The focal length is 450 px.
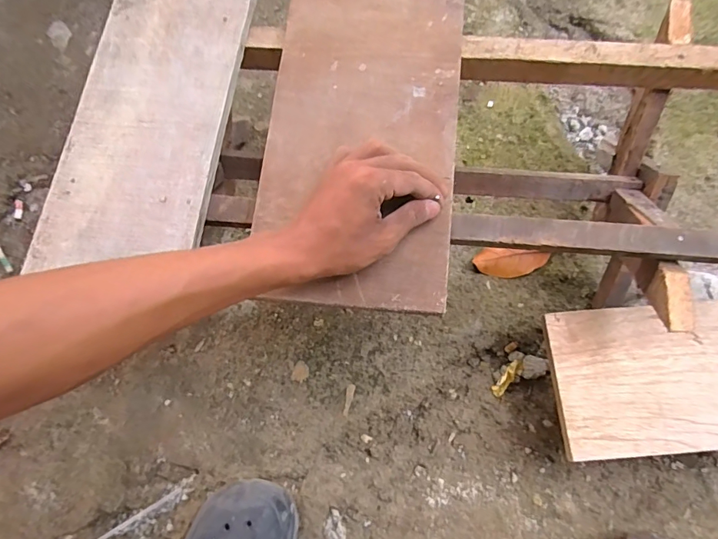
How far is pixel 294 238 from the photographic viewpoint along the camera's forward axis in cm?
33.3

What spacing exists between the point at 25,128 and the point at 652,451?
36.76 inches

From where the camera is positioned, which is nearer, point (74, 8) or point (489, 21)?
point (489, 21)

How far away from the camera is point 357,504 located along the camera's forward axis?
0.518 m

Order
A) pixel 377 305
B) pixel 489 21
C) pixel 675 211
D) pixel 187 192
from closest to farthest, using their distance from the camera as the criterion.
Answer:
pixel 377 305, pixel 187 192, pixel 675 211, pixel 489 21

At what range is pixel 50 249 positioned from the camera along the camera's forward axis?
41.3 cm

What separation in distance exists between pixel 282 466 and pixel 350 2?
1.684ft

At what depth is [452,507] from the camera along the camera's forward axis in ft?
1.652

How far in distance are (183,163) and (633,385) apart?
49.4cm

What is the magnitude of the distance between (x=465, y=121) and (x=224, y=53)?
13.40 inches

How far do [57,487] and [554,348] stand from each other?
0.593 metres

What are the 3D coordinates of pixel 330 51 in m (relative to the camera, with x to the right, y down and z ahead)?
(-0.026, -0.212, 0.449)

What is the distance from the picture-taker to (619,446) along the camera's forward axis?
425 millimetres

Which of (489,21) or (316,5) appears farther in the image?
(489,21)

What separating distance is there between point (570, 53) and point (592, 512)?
49.6 centimetres

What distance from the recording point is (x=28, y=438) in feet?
1.846

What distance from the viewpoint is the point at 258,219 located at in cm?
40.4

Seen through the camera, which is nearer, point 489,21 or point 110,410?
point 110,410

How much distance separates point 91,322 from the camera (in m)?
0.256

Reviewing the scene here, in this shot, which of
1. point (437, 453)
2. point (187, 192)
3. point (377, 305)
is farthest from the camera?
point (437, 453)

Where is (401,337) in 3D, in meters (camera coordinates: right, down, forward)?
(0.055, 0.088, 0.565)

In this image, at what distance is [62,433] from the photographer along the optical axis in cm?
55.9

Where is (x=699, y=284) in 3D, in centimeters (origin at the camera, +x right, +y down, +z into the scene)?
(39.1, 1.7, 49.6)
